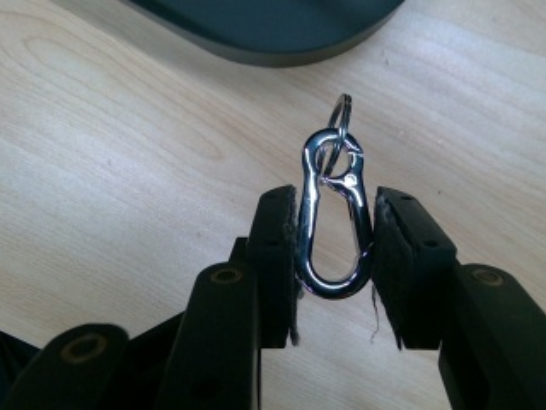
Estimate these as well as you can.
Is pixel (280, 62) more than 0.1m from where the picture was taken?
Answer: yes
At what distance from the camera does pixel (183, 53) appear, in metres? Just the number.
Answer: 0.179
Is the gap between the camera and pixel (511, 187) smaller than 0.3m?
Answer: yes
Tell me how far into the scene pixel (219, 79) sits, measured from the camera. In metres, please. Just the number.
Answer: 0.180
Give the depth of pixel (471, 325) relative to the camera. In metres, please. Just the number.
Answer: 0.061
